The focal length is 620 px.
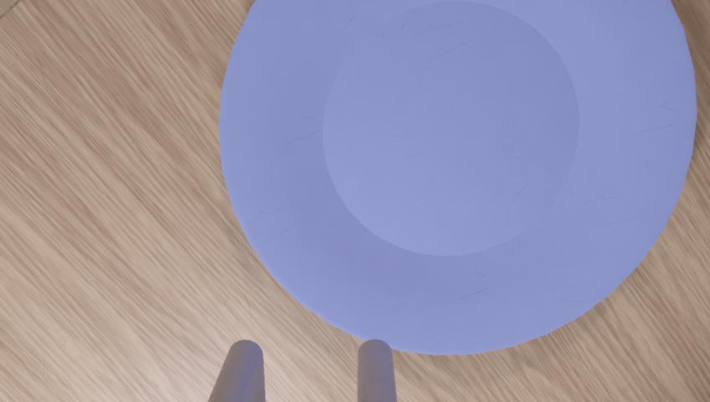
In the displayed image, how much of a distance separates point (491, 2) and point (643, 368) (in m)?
0.221

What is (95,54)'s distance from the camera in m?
0.303

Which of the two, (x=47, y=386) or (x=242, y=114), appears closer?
(x=242, y=114)

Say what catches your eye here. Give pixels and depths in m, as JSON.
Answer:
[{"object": "plate", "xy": [455, 158], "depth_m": 0.314}]

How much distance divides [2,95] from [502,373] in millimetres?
303

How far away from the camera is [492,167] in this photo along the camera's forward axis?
31.5 cm

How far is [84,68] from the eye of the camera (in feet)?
1.001

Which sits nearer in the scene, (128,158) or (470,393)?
(128,158)

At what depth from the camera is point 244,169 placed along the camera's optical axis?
0.299 meters

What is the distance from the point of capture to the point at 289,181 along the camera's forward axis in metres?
0.309

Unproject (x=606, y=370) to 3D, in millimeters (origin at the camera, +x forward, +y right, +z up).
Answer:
(351, 143, -96)

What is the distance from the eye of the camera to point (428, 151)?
312 mm

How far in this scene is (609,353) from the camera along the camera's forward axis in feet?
1.141

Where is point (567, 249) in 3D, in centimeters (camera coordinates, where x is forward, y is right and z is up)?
(31.9, 10.9, -2.5)

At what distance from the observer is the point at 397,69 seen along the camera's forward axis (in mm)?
302

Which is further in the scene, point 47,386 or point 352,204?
point 47,386

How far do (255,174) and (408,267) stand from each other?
94 millimetres

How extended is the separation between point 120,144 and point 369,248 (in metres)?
0.139
